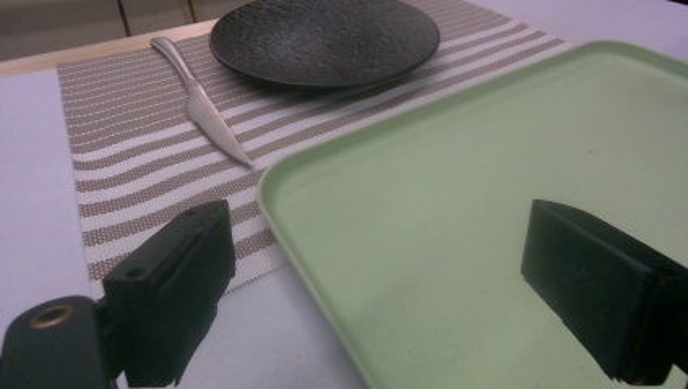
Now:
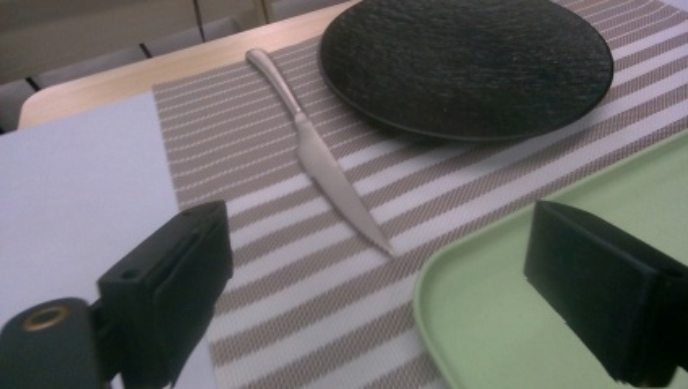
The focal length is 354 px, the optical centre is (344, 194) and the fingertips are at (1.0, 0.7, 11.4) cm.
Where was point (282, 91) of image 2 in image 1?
[179, 66]
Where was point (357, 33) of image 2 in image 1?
[248, 23]
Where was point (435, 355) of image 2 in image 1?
[274, 229]
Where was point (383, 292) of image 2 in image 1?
[242, 193]
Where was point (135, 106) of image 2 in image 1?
[38, 79]
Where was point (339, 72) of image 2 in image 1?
[228, 48]
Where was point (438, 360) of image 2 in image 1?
[276, 231]
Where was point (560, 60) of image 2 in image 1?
[401, 33]
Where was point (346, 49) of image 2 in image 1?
[237, 34]
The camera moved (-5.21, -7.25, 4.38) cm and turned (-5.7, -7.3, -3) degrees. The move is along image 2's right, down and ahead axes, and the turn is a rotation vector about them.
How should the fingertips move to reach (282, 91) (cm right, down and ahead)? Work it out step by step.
Match in image 1: (179, 66)
Lens distortion: small
With the camera's turn undone = (179, 66) rotated by (5.7, 7.3, 3) degrees = (233, 25)
Shift in y = 25 − 91 = -66 px
Pixels from centre = 25 − 194 = -169 px
Depth = (focal length × move down − pixels from centre × move ahead) ÷ shift = (354 × (-7.25) − (-169) × 4.38) ÷ (-66) = (-2566.5 − (-740.22)) ÷ (-66) = -1826.28 ÷ (-66) = 27.7 cm
Right of the camera = (x − centre x) × depth ÷ focal length = (282 − 344) × 27.7 ÷ 354 = -4.9 cm
Down from the camera = (y − centre y) × depth ÷ focal length = (91 − 194) × 27.7 ÷ 354 = -8.1 cm
From the fingertips = (right, down, depth) − fingertips = (-4.9, -8.1, 27.7) − (1.0, 0.7, 11.4) = (-5.9, -8.8, 16.3) cm
Between the fingers? no
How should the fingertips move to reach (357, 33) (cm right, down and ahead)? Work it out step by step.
Match in image 1: (248, 23)
Lens distortion: small
With the camera's turn undone = (248, 23) rotated by (5.7, 7.3, 3) degrees = (301, -22)
Shift in x = 301 − 357 = -56 px
Pixels from centre = 301 − 344 = -43 px
Depth = (focal length × move right − pixels from centre × move ahead) ÷ shift = (354 × (-5.21) − (-43) × 4.38) ÷ (-56) = (-1844.34 − (-188.34)) ÷ (-56) = -1656 ÷ (-56) = 29.6 cm
Right of the camera ≈ 1.1 cm
Down from the camera ≈ -13.6 cm
From the fingertips = (right, down, depth) − fingertips = (1.1, -13.6, 29.6) − (1.0, 0.7, 11.4) = (0.1, -14.3, 18.2) cm
Between the fingers? no
